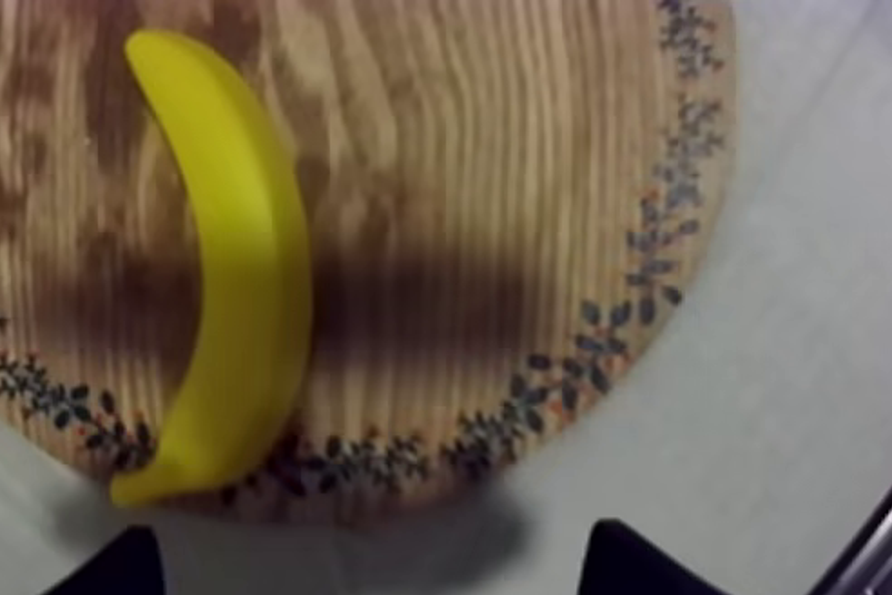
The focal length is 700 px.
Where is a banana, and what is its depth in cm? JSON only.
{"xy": [231, 273], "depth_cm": 20.7}
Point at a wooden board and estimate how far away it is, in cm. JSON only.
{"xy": [475, 164], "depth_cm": 21.8}
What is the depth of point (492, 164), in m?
0.218
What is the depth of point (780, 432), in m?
0.238
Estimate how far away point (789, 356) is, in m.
0.231
